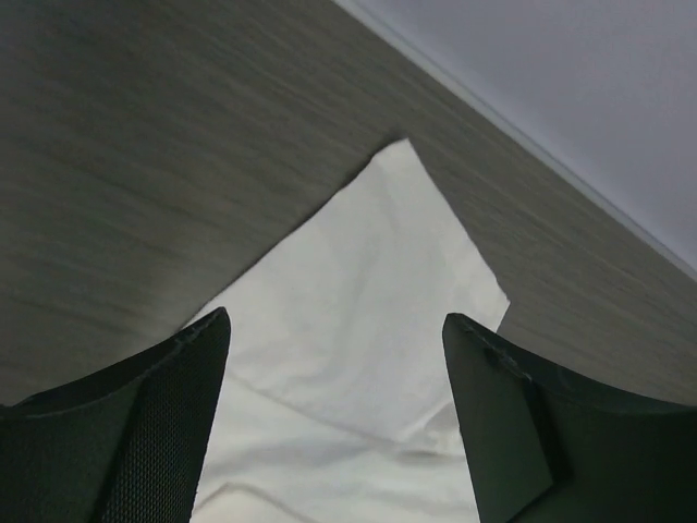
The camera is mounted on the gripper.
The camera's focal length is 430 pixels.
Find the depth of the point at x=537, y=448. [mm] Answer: I'd estimate 78 millimeters.
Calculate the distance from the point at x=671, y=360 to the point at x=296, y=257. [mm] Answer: 478 millimeters or so.
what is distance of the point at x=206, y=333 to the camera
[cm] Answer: The camera is 11.9 centimeters from the point at x=206, y=333.
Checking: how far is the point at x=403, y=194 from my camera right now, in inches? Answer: Its depth is about 12.5 inches.
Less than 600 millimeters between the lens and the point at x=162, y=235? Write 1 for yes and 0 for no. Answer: 1
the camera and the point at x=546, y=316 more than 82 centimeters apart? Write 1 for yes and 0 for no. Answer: 0
